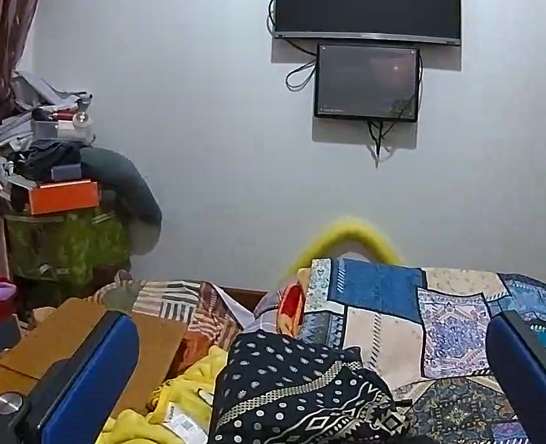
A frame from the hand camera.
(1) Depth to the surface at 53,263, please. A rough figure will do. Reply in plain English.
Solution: Measured from the camera, the surface at 53,263 is 1.5 m away.
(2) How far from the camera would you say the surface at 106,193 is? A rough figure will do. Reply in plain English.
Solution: The depth of the surface at 106,193 is 1.6 m.
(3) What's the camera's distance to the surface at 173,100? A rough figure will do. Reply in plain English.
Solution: From the lens, the surface at 173,100 is about 1.7 m away.
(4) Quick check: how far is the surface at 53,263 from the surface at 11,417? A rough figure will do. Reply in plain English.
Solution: As the crow flies, the surface at 53,263 to the surface at 11,417 is 1.6 m.
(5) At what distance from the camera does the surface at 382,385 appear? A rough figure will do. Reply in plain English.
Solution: From where the picture was taken, the surface at 382,385 is about 0.5 m away.
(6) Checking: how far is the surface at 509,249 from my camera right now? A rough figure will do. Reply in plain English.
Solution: From the lens, the surface at 509,249 is about 1.5 m away.
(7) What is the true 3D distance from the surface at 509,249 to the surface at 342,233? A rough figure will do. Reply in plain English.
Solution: Straight-line distance, the surface at 509,249 to the surface at 342,233: 0.7 m.
